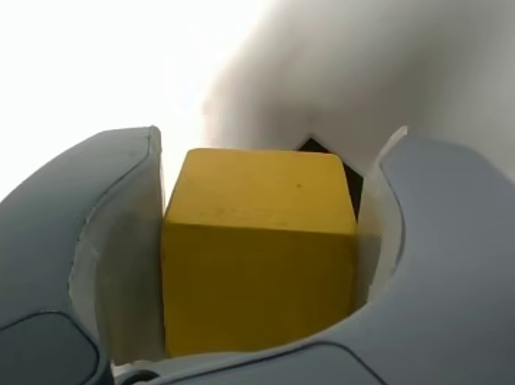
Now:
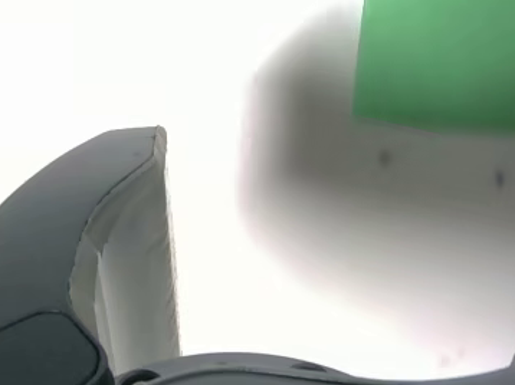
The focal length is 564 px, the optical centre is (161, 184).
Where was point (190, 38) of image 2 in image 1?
out of view
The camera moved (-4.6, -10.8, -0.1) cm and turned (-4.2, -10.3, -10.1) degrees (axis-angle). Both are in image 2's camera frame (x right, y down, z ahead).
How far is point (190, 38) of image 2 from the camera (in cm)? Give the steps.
Match in image 1: out of view, so can't triangulate
Depth: about 19.6 cm
